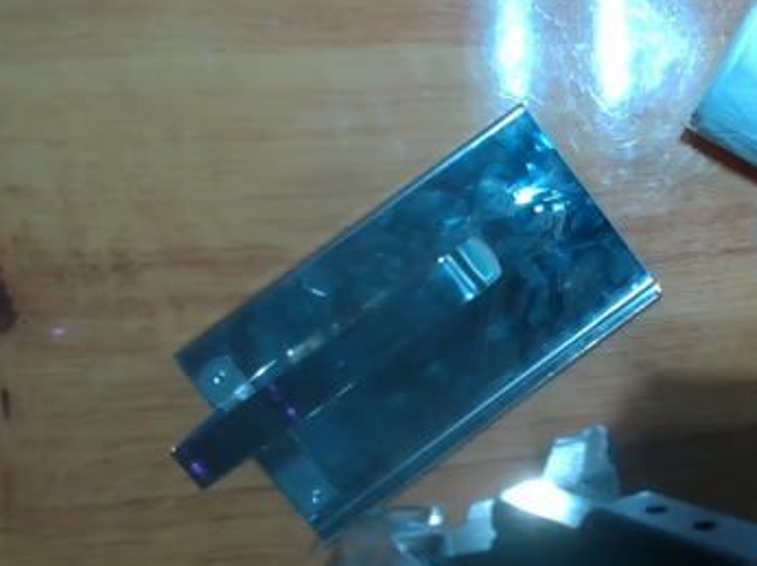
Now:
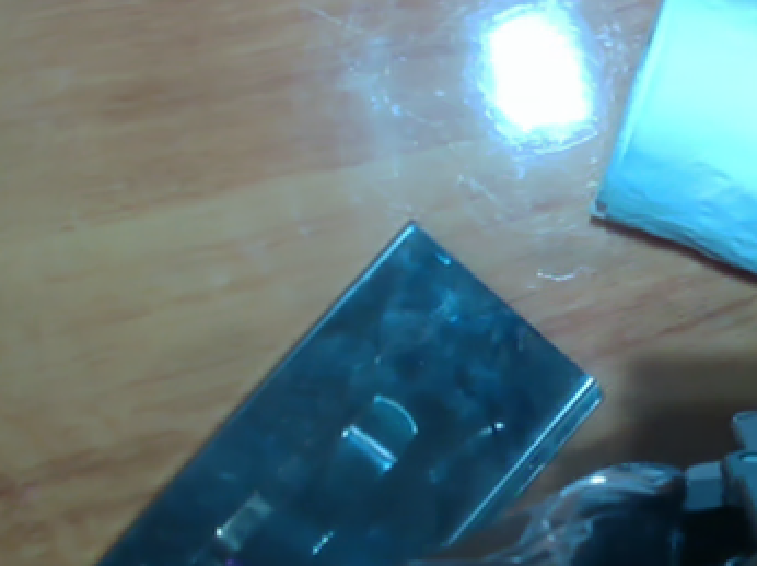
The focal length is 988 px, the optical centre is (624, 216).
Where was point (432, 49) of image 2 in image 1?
out of view
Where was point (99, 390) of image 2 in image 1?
[221, 197]
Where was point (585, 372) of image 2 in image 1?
[646, 272]
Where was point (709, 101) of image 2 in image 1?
out of view
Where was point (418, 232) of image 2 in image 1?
[527, 115]
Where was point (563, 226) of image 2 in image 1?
[654, 136]
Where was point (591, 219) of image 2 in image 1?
[682, 133]
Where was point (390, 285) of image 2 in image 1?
[492, 157]
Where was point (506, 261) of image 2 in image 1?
[597, 158]
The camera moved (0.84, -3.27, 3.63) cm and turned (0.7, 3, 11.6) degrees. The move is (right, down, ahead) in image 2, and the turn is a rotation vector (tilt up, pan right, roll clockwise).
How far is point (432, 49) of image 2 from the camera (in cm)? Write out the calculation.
Same point in image 1: out of view, so can't triangulate
Estimated depth ≈ 38.6 cm
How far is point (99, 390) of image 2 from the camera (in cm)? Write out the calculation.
Same point in image 1: (221, 197)
Lens distortion: small
With the camera's turn undone = (221, 197) rotated by (-0.7, -3, -11.6) degrees = (165, 297)
Shift in y = 297 - 390 = -93 px
Pixels from centre = 297 - 216 = 81 px
Depth = (focal length * move down - pixels from centre * move ahead) / shift = (988 * (-3.27) - 81 * 3.63) / (-93) = (-3230.76 - 294.03) / (-93) = -3524.79 / (-93) = 37.9 cm
